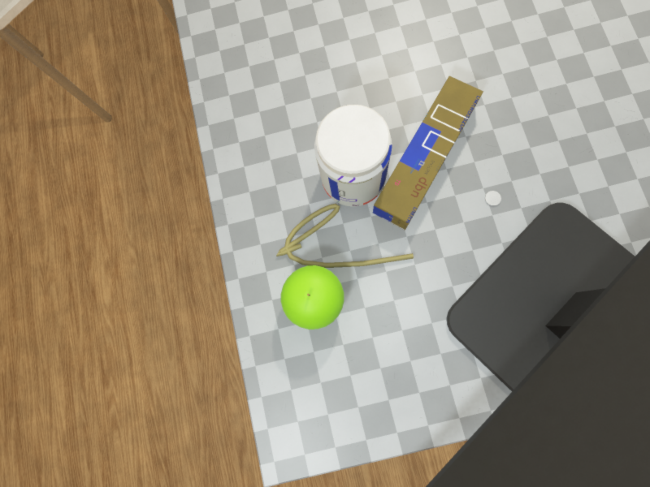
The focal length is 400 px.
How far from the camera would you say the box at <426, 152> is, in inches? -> 19.5 inches.
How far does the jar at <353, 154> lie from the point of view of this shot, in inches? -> 16.5 inches.
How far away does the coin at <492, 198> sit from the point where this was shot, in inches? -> 20.3 inches.
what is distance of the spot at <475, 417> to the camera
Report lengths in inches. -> 18.5 inches.
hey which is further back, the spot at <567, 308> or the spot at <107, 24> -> The spot at <107, 24>.
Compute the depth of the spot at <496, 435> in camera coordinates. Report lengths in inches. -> 13.4 inches.
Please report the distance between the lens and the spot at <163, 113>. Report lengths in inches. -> 53.3 inches.
